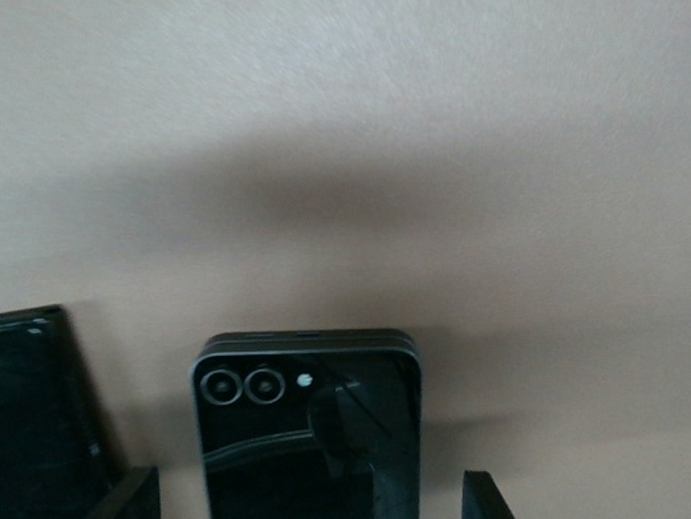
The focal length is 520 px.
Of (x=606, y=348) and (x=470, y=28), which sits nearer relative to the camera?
(x=470, y=28)

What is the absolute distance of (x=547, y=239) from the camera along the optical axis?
160 mm

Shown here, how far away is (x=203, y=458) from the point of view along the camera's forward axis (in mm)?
161

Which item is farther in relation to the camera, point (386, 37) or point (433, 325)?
point (433, 325)

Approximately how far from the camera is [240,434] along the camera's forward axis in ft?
0.52

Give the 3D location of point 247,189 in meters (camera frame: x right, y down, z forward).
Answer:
(-0.029, -0.021, 0.154)

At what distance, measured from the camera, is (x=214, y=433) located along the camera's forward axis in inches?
6.25

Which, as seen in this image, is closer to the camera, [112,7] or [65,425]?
[112,7]

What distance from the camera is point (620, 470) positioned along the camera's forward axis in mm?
182

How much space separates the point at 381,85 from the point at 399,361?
80mm

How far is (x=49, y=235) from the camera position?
15.6 cm

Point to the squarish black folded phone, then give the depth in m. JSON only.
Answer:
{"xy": [308, 445], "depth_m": 0.160}

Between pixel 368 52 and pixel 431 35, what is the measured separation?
18 millimetres

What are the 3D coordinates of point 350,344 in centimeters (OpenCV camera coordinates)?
(0.2, 2.6, 15.7)

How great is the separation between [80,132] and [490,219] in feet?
0.40

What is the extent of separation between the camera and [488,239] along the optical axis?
0.522 feet

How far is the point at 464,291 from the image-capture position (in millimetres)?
163

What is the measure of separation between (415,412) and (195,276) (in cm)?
8.1
